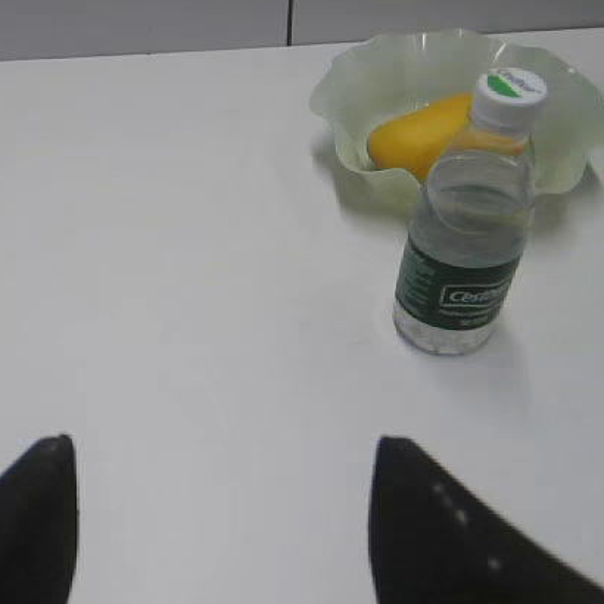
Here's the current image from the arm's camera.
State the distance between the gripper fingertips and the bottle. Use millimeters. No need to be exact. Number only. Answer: 289
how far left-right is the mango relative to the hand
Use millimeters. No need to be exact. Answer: right: 140
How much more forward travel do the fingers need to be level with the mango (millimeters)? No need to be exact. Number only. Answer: 424
